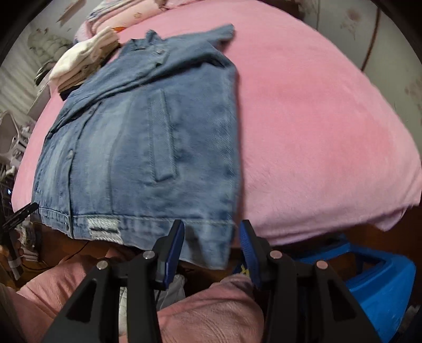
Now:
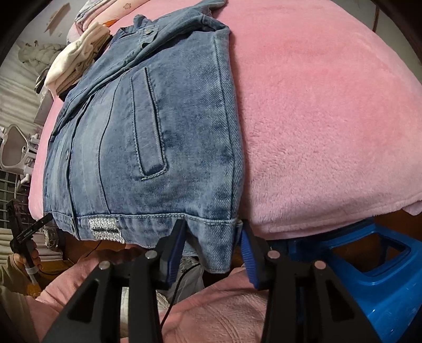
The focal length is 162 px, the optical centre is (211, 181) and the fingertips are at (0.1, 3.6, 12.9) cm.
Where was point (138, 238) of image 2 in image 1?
[136, 240]
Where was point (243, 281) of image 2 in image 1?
[223, 292]
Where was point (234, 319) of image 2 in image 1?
[219, 322]
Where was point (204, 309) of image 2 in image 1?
[189, 313]
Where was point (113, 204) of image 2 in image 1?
[118, 206]
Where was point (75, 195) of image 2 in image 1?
[75, 194]
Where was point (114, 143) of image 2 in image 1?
[129, 151]
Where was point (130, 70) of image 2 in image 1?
[144, 88]
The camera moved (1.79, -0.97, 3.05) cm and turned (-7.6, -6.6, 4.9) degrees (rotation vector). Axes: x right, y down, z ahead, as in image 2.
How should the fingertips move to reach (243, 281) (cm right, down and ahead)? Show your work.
In image 1: (223, 292)
Lens distortion: too large to triangulate
Depth ≈ 30.2 cm
Right of the camera ≈ 7.0 cm
Down from the camera ≈ 21.9 cm
From the fingertips = (right, down, depth) - fingertips = (7.0, 21.9, 30.2) - (0.1, 3.6, 12.9) = (6.9, 18.3, 17.3) cm
If I closed now, would that point be between the fingertips? no
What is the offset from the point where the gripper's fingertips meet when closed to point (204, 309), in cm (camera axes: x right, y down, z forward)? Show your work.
In image 1: (189, 313)
Lens distortion: too large to triangulate
Depth ≈ 20.0 cm
Right of the camera ≈ -1.1 cm
Down from the camera ≈ 20.5 cm
From the fingertips = (right, down, depth) - fingertips = (-1.1, 20.5, 20.0) - (0.1, 3.6, 12.9) = (-1.2, 16.9, 7.1) cm
If I closed now, would that point be between the fingertips? no
